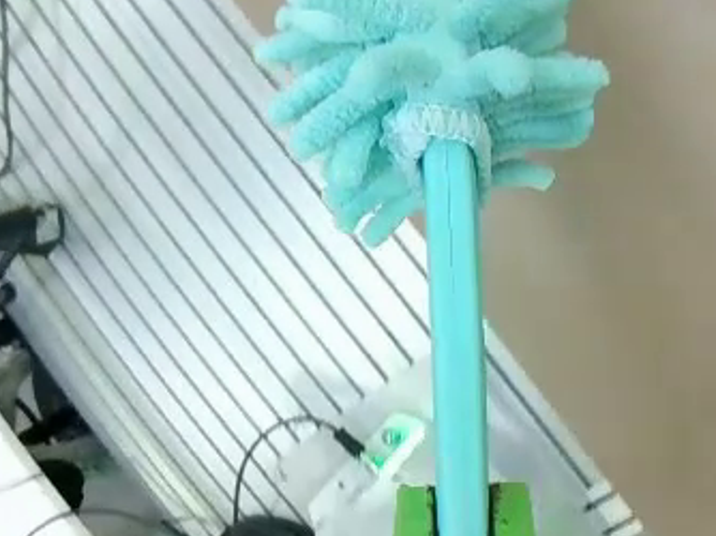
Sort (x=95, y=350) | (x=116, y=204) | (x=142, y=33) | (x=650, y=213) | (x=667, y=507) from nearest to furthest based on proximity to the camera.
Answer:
(x=650, y=213), (x=667, y=507), (x=142, y=33), (x=116, y=204), (x=95, y=350)

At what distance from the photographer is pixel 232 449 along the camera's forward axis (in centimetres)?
75.0

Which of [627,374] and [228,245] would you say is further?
[228,245]

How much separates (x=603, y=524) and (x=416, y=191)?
55.4cm

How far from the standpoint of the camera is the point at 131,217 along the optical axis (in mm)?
724

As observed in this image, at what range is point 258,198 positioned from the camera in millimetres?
666

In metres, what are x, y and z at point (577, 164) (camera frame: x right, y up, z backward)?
(0.123, 0.059, -0.420)

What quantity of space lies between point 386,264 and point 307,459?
208mm

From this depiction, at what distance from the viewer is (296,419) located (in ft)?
2.324

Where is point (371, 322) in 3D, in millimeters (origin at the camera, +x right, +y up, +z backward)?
(12, -46, -652)

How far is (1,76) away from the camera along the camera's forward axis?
74.8 centimetres

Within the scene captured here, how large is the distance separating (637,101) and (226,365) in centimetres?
46.6

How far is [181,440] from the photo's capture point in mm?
774

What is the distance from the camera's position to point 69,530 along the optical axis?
2.376 ft

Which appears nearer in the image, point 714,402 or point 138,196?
point 714,402

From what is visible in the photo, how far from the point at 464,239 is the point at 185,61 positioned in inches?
22.99

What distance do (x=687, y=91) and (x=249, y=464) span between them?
54.5 centimetres

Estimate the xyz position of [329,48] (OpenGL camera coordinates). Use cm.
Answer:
(-0.6, 4.5, -15.4)

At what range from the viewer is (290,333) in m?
0.687

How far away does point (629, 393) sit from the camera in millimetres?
441

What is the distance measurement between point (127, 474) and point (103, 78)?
16.75 inches

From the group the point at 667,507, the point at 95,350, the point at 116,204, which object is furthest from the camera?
the point at 95,350

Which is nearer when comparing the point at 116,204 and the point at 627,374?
the point at 627,374
